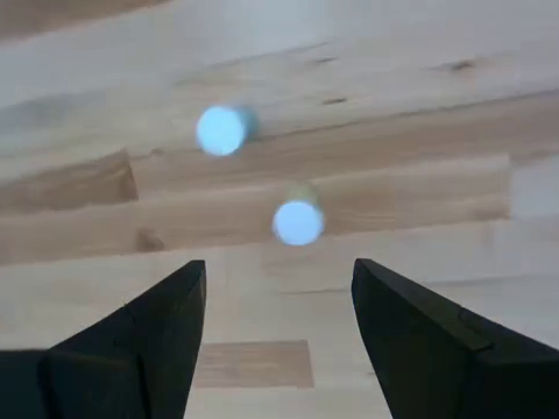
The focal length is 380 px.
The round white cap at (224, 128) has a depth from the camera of 8.0 in.
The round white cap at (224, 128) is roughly 1.1 in across.
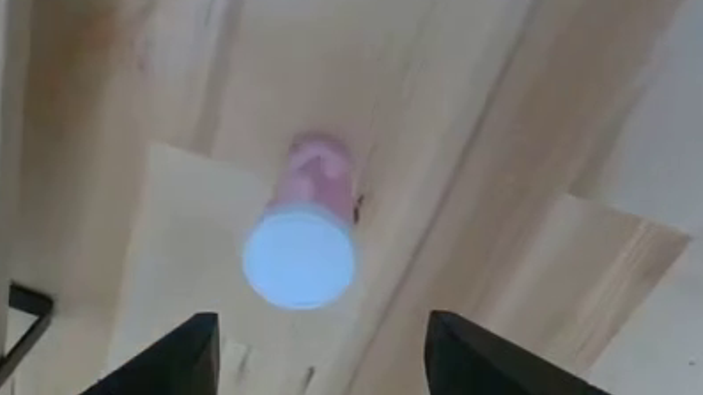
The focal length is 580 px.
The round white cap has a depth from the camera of 5.0 in.
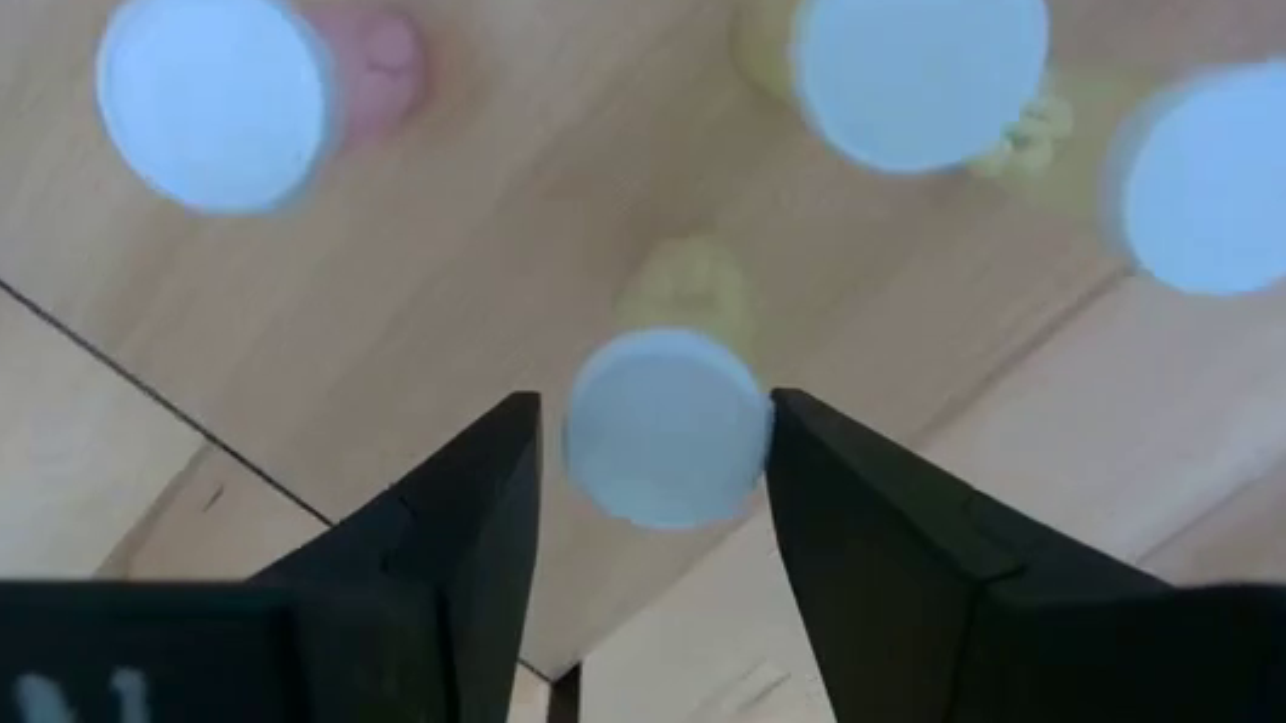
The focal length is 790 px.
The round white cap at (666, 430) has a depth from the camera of 3.8 in.
